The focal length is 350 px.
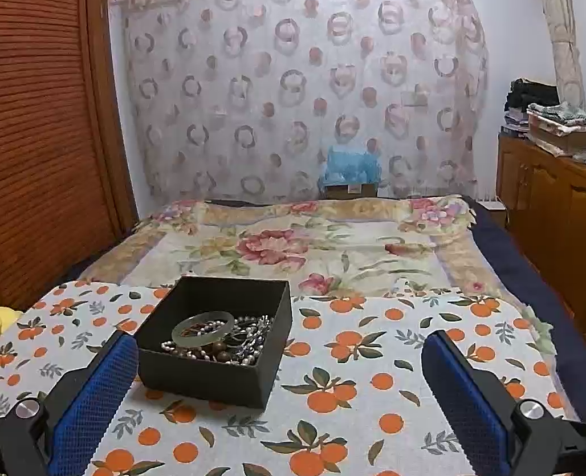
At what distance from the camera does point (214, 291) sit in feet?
1.272

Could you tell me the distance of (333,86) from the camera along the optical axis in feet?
6.489

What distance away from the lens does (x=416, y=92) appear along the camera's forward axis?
189.7cm

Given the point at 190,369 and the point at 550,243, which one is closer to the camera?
the point at 190,369

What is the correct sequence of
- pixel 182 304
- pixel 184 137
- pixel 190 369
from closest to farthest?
pixel 190 369 < pixel 182 304 < pixel 184 137

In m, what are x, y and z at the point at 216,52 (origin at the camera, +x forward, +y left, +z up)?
(1.945, 0.467, 1.160)

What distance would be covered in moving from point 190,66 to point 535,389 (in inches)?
91.13

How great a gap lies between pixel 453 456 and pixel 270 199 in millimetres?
2152

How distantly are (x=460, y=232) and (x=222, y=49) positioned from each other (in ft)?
5.670

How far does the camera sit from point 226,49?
193.2cm

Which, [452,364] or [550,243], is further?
[550,243]

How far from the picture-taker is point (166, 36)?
1.913 metres

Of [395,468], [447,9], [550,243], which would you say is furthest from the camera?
[447,9]

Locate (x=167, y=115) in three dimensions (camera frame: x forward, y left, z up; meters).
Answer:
(2.136, 0.832, 0.818)

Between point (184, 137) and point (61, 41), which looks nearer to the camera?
point (61, 41)

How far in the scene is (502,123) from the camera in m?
1.892

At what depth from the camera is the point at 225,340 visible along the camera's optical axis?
34.8 cm

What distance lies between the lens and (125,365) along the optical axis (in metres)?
0.098

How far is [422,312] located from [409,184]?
6.160ft

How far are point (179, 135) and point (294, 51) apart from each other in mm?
934

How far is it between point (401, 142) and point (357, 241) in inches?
43.62

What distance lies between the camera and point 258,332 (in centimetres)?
34.7

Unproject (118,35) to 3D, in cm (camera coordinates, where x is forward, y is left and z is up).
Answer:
(189.6, 118.3, 139.6)
